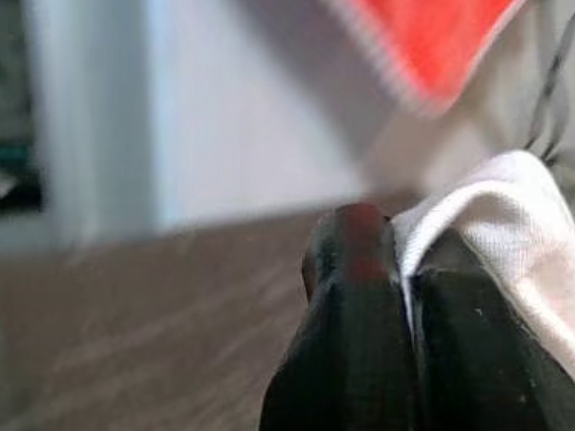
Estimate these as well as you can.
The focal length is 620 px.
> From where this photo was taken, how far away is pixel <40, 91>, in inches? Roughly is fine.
That's 18 inches.
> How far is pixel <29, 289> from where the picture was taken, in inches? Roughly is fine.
Depth: 13 inches.
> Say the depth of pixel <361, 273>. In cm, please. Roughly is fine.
It's roughly 7 centimeters from the lens.
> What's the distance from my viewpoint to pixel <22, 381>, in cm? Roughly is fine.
It's roughly 30 centimeters from the lens.
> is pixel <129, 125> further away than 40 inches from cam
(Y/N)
N
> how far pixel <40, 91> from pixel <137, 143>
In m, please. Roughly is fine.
approx 0.12 meters
